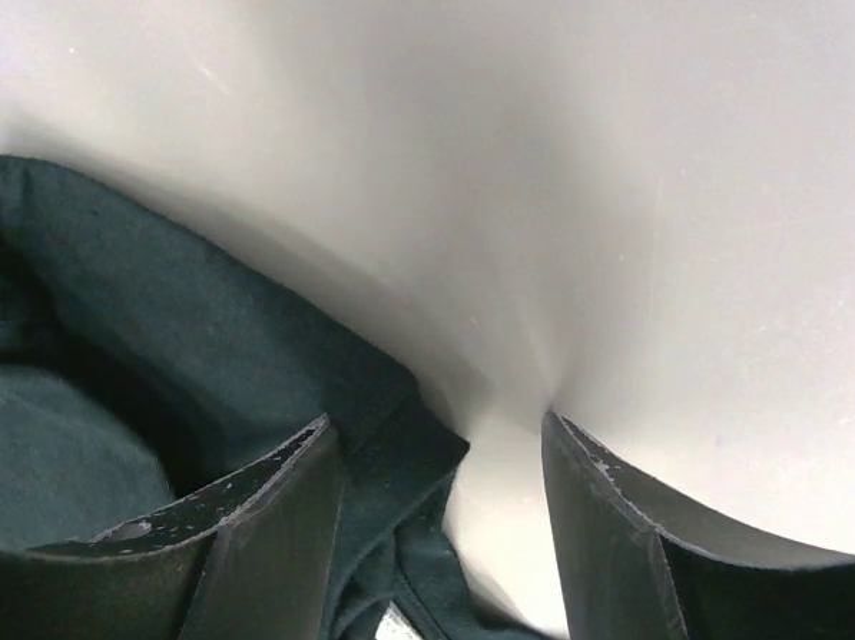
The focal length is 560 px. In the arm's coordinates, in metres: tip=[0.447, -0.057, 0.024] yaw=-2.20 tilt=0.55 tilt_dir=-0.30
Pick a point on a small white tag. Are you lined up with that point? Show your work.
Small white tag: pixel (404, 639)
Where the gripper would land: (448, 414)
Error right in the image ~ -0.013 m
Error up in the image ~ -0.080 m
Image right, in the arm's axes = (cos(yaw), sin(yaw)) = (cos(-2.20), sin(-2.20)) = (-0.589, -0.808)
Image up, in the arm's axes = (-sin(yaw), cos(yaw)) = (0.808, -0.589)
Move = error right * image right + error up * image up = -0.013 * (-0.589, -0.808) + (-0.080) * (0.808, -0.589) = (-0.057, 0.058) m
Target = tip + move = (0.447, -0.057) + (-0.057, 0.058) = (0.390, 0.001) m
Length of the move = sqrt((-0.057)**2 + 0.058**2) = 0.081 m
Lined up (within 0.02 m)? 0.081 >= 0.02, so no
